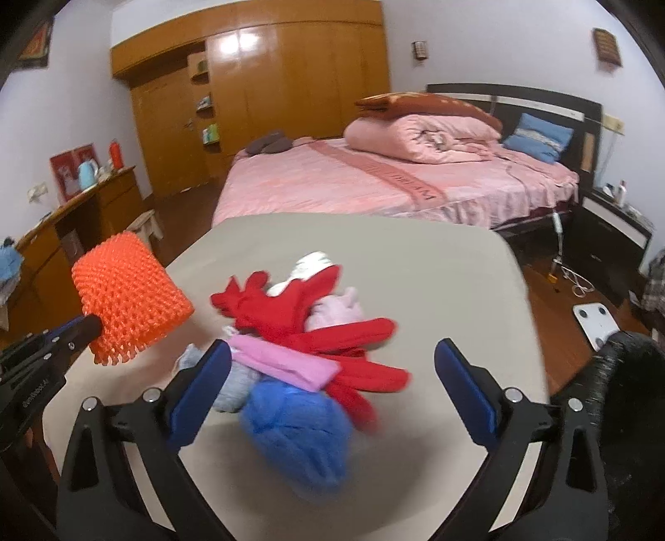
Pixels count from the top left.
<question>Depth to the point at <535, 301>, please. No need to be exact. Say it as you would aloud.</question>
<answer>Thirty-four inches</answer>
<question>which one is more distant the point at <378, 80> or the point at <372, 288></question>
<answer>The point at <378, 80></answer>
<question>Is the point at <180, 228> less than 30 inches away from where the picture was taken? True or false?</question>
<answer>False</answer>
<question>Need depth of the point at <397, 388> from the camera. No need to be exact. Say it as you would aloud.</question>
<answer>Seven inches</answer>
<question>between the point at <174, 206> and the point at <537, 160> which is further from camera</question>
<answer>The point at <174, 206></answer>
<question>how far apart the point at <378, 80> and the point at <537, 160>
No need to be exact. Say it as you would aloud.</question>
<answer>One hundred inches</answer>
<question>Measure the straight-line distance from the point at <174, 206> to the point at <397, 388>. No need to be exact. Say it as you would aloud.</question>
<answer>One hundred twenty-nine inches</answer>
